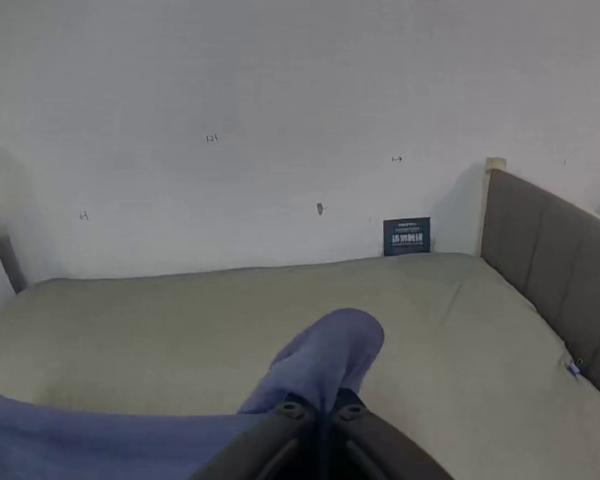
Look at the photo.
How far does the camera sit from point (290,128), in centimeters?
97.2
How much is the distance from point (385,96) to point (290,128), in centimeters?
32.3
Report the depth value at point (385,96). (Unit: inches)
36.1
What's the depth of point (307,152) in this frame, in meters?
1.003
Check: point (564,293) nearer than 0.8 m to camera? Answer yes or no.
yes
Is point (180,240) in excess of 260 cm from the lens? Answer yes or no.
no
